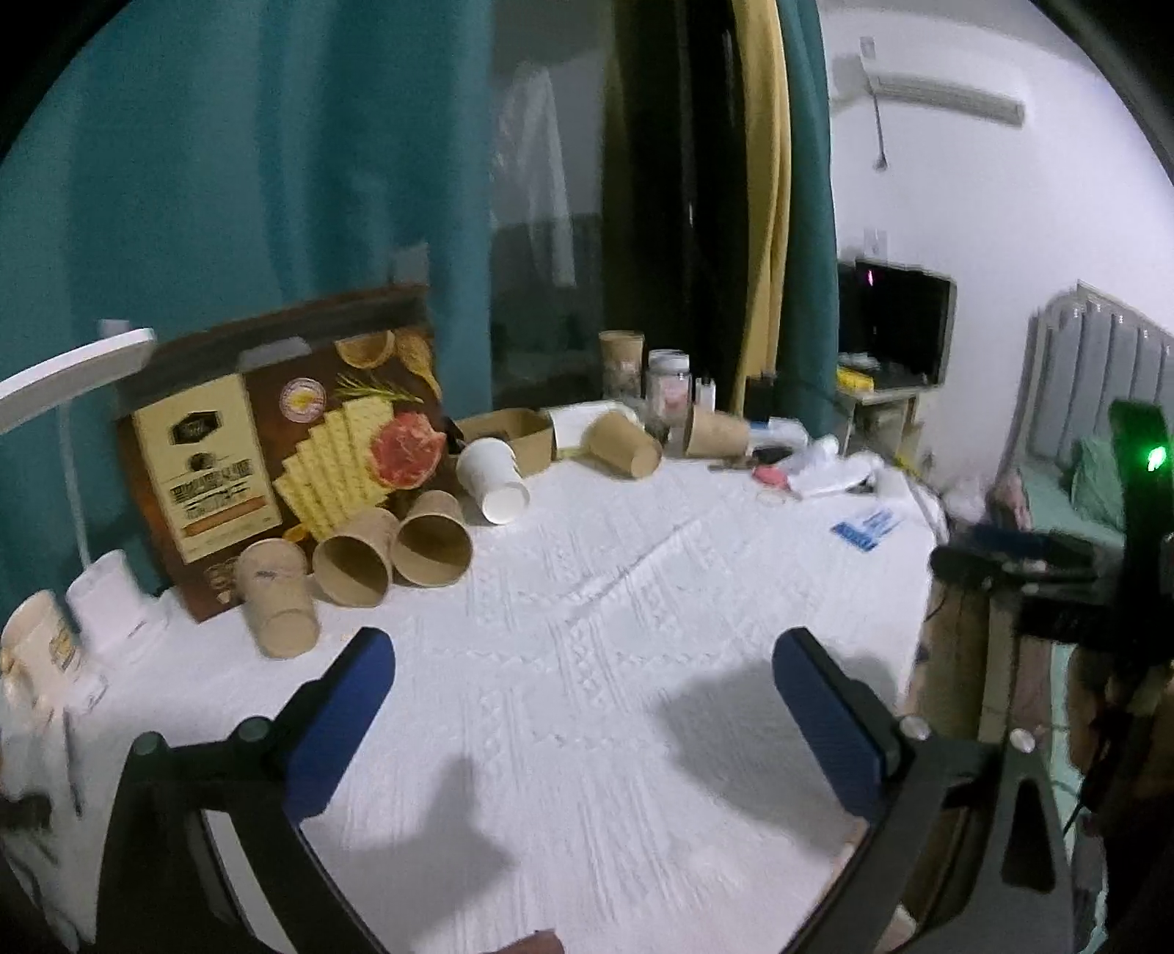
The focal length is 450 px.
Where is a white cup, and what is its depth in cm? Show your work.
Position in the image: (486, 468)
Endpoints: (467, 490), (518, 471)
Apparent size = √((518 - 467)² + (490 - 471)²) = 54 px
Physical size ≈ 6.0 cm
Depth = focal length × physical size / apparent size = 450 × 6.0 / 54 = 50.0 cm
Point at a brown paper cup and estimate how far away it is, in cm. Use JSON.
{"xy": [434, 544], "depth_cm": 42.7}
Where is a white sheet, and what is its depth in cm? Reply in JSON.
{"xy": [585, 756], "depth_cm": 24.9}
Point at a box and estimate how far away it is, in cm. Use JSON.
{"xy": [519, 419], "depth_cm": 63.9}
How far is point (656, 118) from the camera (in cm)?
92.2
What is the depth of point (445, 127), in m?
0.369
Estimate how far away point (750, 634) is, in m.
0.335
